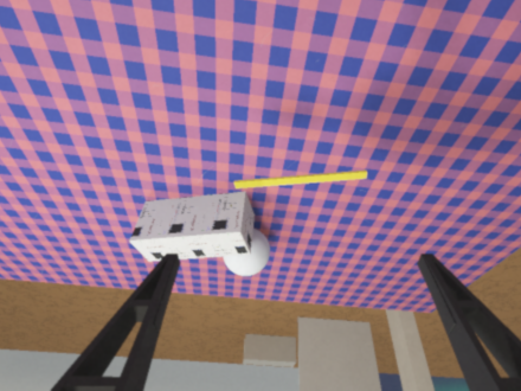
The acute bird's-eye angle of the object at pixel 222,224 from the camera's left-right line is 12 degrees.
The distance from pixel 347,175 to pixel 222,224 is 16.0 cm.
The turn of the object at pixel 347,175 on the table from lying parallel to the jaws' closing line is 8 degrees.
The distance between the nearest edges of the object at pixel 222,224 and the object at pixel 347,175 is 1.0 cm.
